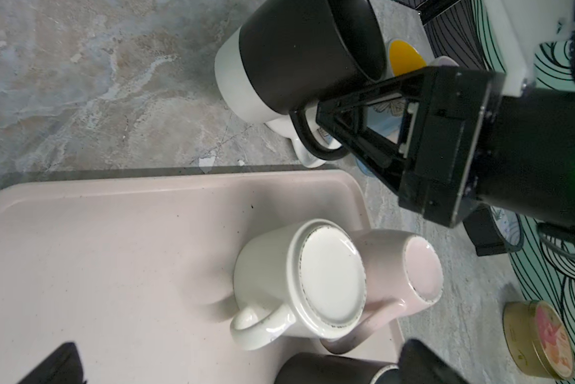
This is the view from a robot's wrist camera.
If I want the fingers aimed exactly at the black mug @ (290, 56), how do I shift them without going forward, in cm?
right 3.6, then up 4.6
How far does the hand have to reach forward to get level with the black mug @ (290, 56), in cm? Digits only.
16.5
